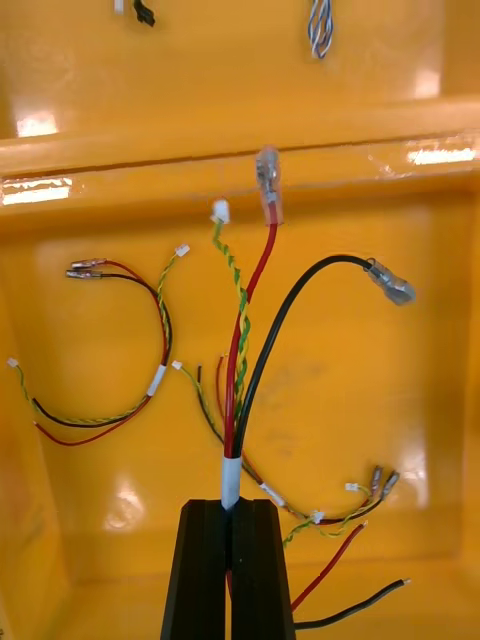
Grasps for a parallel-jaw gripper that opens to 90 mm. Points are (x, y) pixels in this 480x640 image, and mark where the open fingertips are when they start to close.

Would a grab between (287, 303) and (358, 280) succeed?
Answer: No

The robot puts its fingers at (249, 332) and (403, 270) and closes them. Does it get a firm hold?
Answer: Yes

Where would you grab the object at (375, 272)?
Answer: [[342, 225], [369, 333]]

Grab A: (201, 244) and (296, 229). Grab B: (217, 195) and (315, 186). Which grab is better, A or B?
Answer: B

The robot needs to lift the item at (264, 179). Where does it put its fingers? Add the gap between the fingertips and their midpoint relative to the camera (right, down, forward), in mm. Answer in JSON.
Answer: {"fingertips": [[231, 192], [301, 185]], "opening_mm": 31, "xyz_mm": [15, -57, 171]}

